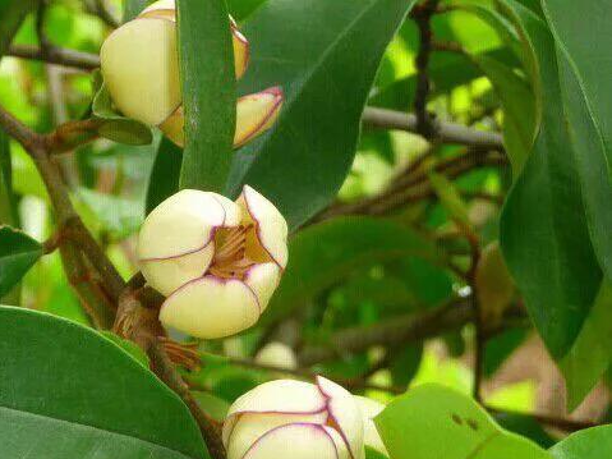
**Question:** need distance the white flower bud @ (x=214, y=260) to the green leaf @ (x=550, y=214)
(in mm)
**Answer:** 82 mm

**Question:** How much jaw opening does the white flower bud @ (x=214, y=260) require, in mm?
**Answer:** 23 mm

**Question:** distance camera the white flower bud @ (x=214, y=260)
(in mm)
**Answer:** 238 mm

